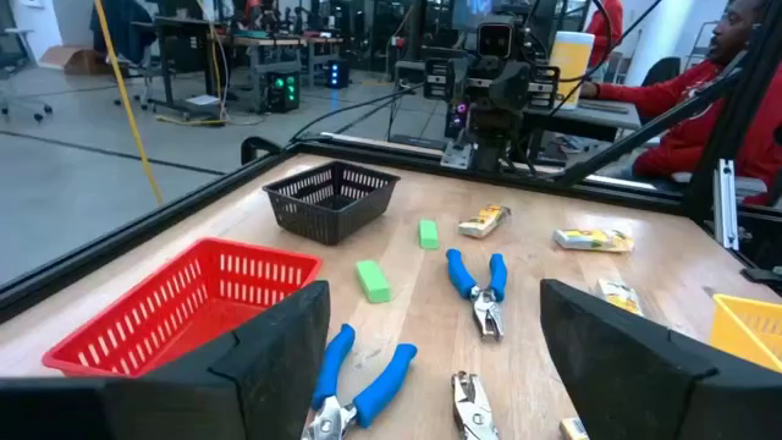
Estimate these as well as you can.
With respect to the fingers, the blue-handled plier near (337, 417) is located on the left.
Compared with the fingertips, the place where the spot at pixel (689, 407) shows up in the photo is lower.
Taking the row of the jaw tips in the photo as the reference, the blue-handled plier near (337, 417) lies below it.
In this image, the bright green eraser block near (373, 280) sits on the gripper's left.
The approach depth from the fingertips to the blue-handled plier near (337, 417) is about 0.099 m.
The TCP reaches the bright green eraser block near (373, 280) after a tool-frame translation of 0.032 m to the left, 0.131 m down and 0.256 m forward.
